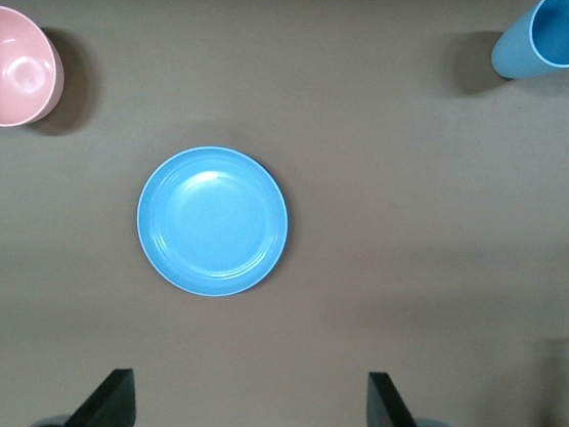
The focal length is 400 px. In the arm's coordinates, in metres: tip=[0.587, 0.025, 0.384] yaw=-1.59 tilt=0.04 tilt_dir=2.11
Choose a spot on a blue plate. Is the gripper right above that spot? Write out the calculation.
Blue plate: pixel (211, 209)
Going straight down, the gripper lands at: (279, 244)
Error right in the picture ≈ -0.091 m
Error up in the picture ≈ 0.046 m
Picture right, in the arm's axes = (cos(yaw), sin(yaw)) = (cos(-1.59), sin(-1.59)) = (-0.019, -1.000)
Picture up, in the arm's axes = (-sin(yaw), cos(yaw)) = (1.000, -0.019)
Move = error right × picture right + error up × picture up = -0.091 × (-0.019, -1.000) + 0.046 × (1.000, -0.019) = (0.048, 0.090) m
Target = tip + move = (0.587, 0.025) + (0.048, 0.090) = (0.635, 0.115) m
Length of the move = √(0.048² + 0.090²) = 0.102 m
Lined up (within 0.02 m)? 0.102 ≥ 0.02, so no
